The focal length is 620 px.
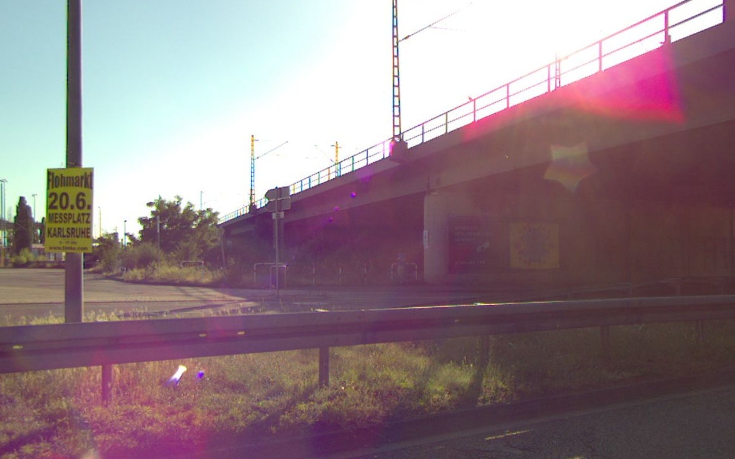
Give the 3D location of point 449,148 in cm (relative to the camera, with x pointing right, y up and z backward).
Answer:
(402, 389, -3188)

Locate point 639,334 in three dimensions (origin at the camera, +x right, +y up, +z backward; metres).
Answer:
(3.72, -1.39, -8.98)

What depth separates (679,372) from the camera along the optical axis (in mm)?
7172

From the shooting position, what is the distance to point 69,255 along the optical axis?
6554mm

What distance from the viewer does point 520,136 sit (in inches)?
1058

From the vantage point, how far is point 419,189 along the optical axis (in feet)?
123

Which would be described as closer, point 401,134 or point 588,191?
point 401,134

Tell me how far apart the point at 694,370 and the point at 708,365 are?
37 cm

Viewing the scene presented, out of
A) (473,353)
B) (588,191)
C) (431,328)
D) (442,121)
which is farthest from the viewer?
(588,191)

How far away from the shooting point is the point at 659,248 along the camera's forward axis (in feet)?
135

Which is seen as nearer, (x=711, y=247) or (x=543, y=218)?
(x=543, y=218)

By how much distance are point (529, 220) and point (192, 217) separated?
33.4 metres

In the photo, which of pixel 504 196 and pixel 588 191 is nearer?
pixel 504 196

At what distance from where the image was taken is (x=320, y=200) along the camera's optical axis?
2129 inches

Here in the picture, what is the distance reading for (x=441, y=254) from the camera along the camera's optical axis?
33041 millimetres

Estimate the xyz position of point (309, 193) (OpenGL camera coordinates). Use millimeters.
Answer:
(-5087, 2958, -53632)

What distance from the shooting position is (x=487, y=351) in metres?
7.78

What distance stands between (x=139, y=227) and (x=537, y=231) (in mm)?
34138

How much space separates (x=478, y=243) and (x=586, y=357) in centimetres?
2716

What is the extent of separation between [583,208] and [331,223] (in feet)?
140

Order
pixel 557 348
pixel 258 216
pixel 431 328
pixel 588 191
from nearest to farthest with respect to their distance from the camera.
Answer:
pixel 431 328
pixel 557 348
pixel 588 191
pixel 258 216

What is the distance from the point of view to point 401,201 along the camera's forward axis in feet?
154

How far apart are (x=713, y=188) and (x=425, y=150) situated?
21.5 metres
